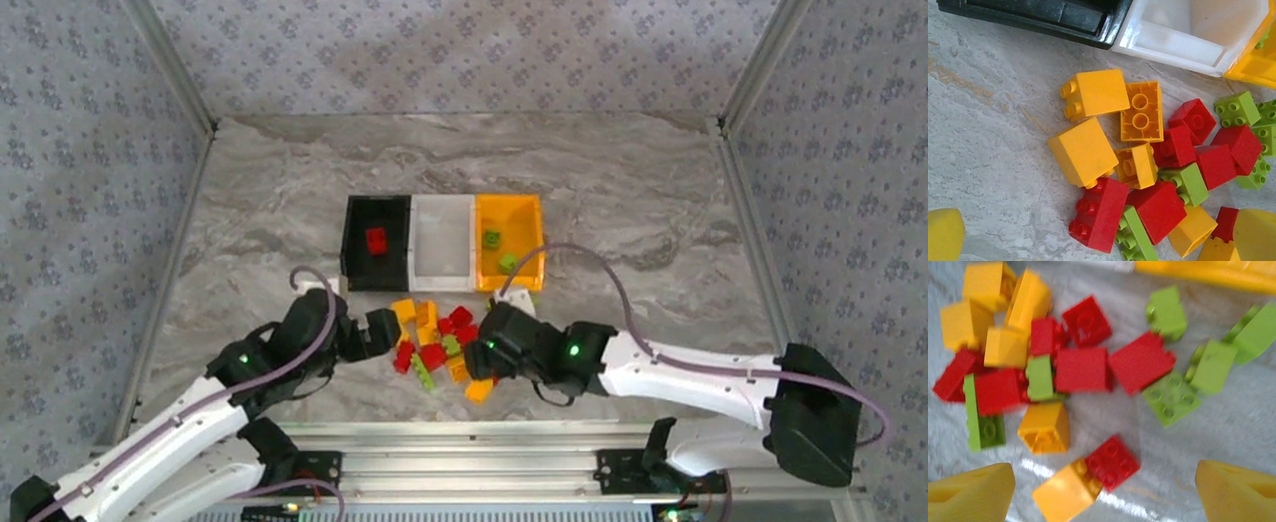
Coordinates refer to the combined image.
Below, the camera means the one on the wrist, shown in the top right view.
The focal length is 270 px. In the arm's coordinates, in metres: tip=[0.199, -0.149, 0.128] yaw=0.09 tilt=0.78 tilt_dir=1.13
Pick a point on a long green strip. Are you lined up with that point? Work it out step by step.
Long green strip: pixel (1141, 246)
Spot straight below the gripper: (1026, 200)
Error right in the picture ~ 0.077 m
Error up in the picture ~ -0.033 m
Picture right, in the arm's axes = (cos(yaw), sin(yaw)) = (cos(0.09), sin(0.09)) = (0.996, 0.090)
Picture up, in the arm's axes = (-sin(yaw), cos(yaw)) = (-0.090, 0.996)
Move = error right * picture right + error up * picture up = 0.077 * (0.996, 0.090) + (-0.033) * (-0.090, 0.996) = (0.080, -0.026) m
Target = tip + move = (0.199, -0.149) + (0.080, -0.026) = (0.279, -0.175) m
Length of the move = sqrt(0.080**2 + (-0.026)**2) = 0.084 m
Lined up (within 0.02 m)? 0.084 >= 0.02, so no
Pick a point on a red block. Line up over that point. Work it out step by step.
Red block: pixel (1098, 213)
Spot straight below the gripper: (1026, 200)
Error right in the picture ~ 0.042 m
Error up in the picture ~ -0.008 m
Picture right, in the arm's axes = (cos(yaw), sin(yaw)) = (cos(0.09), sin(0.09)) = (0.996, 0.090)
Picture up, in the arm's axes = (-sin(yaw), cos(yaw)) = (-0.090, 0.996)
Move = error right * picture right + error up * picture up = 0.042 * (0.996, 0.090) + (-0.008) * (-0.090, 0.996) = (0.043, -0.004) m
Target = tip + move = (0.199, -0.149) + (0.043, -0.004) = (0.242, -0.153) m
Length of the move = sqrt(0.043**2 + (-0.004)**2) = 0.043 m
Lined up already (within 0.02 m)? 0.043 >= 0.02, so no
